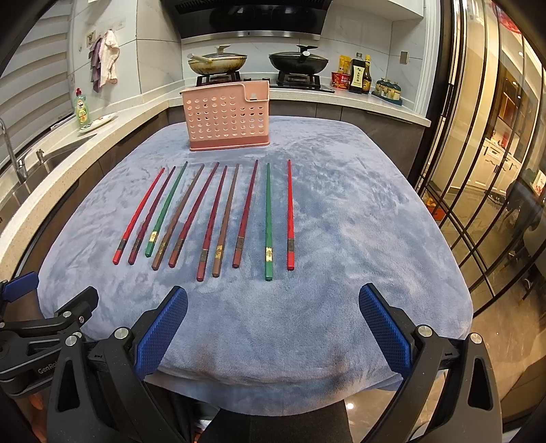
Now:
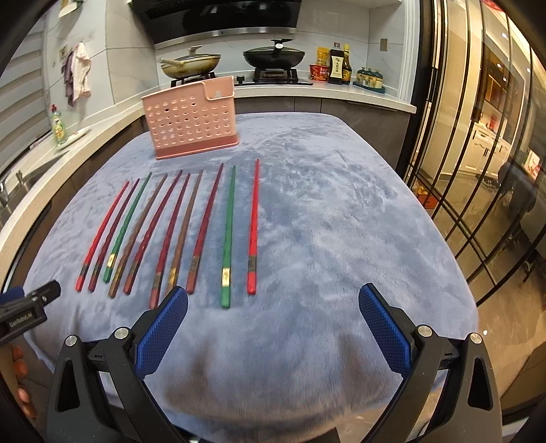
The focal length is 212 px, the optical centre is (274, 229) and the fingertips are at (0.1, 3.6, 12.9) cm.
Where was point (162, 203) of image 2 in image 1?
[203, 190]
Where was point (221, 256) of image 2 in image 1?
[263, 238]
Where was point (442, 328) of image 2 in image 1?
[441, 312]
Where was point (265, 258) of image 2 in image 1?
[301, 242]
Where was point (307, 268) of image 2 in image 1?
[335, 252]
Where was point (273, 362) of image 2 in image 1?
[309, 325]
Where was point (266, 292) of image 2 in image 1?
[302, 268]
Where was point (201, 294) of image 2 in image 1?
[246, 268]
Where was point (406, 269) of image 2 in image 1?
[414, 261]
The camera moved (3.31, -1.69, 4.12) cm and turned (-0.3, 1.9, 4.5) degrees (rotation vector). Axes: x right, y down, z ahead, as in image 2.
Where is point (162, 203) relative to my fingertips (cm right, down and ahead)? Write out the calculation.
Match in image 1: (203, 190)
Lens distortion: too large to triangulate
Depth ≈ 27.0 cm
Right of the camera ≈ -15.8 cm
Down from the camera ≈ -3.6 cm
Offset = (right, down, depth) - fingertips = (-15.8, -3.6, 27.0) - (0.1, 3.6, 12.9) = (-15.9, -7.2, 14.1) cm
Between the fingers? no
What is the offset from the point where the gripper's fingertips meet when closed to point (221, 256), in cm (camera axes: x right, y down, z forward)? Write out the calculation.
Match in image 1: (263, 238)
Lens distortion: small
Corrected for the turn = (263, 238) rotated by (0.3, -1.9, -4.5) degrees = (257, 238)
Shift in x = 257 - 221 = 36 px
Pixels from centre = 257 - 274 = -17 px
Depth = (focal length * move right - pixels from centre * move ahead) / shift = (212 * 3.31 - (-17) * 4.12) / 36 = (701.72 - (-70.04)) / 36 = 771.76 / 36 = 21.4 cm
Right of the camera = (x - centre x) * depth / focal length = (221 - 274) * 21.4 / 212 = -5.3 cm
Down from the camera = (y - centre y) * depth / focal length = (256 - 229) * 21.4 / 212 = 2.7 cm
Offset = (right, down, depth) - fingertips = (-5.3, 2.7, 21.4) - (0.1, 3.6, 12.9) = (-5.4, -0.9, 8.5) cm
Between the fingers? no
